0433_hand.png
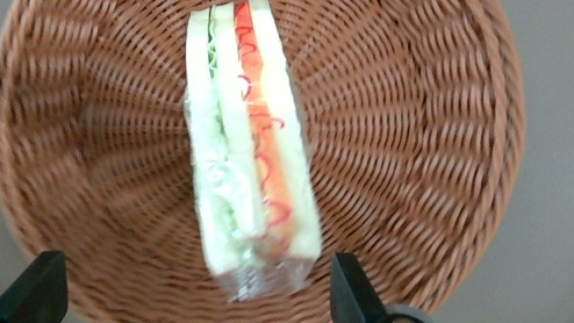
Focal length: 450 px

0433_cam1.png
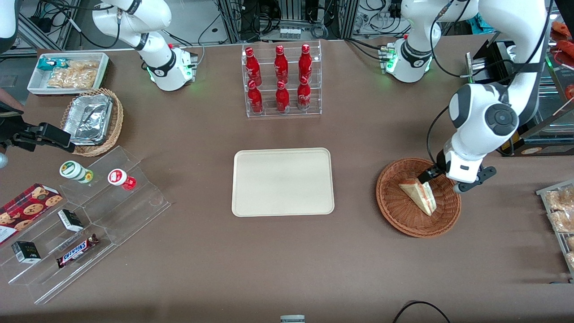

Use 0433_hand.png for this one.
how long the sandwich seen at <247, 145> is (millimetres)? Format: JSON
{"result_mm": 149}
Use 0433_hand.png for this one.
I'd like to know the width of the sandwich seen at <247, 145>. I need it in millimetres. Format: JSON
{"result_mm": 51}
